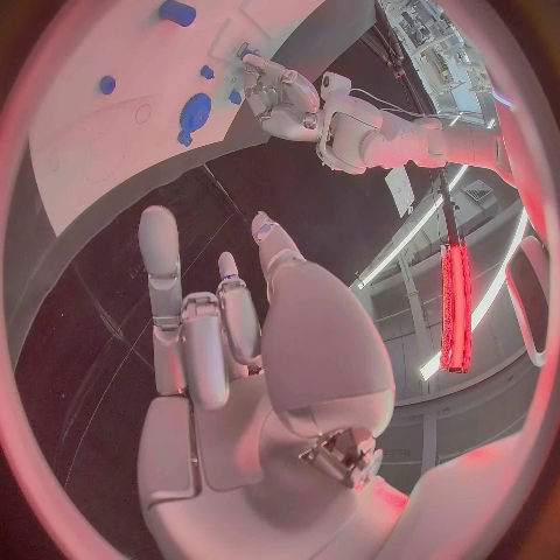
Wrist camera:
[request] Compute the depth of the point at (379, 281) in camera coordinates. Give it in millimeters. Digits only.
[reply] 2997
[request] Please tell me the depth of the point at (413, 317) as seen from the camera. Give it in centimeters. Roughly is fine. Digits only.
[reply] 172
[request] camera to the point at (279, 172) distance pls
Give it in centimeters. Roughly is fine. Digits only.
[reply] 92
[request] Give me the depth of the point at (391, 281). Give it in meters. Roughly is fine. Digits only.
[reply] 2.76
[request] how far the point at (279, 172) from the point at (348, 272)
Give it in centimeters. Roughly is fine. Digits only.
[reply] 78
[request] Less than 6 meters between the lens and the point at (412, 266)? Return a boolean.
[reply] True
